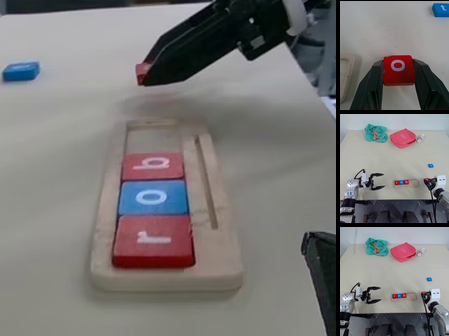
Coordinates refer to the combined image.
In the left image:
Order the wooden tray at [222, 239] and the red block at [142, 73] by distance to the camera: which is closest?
the wooden tray
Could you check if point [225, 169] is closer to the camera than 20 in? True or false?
true
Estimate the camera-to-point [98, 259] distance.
8 in
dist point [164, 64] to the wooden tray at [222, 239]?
7 in
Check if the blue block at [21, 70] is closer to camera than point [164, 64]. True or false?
false
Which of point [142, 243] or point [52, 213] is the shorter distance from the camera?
point [142, 243]
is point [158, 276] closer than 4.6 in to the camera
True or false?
false
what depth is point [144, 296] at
7 in
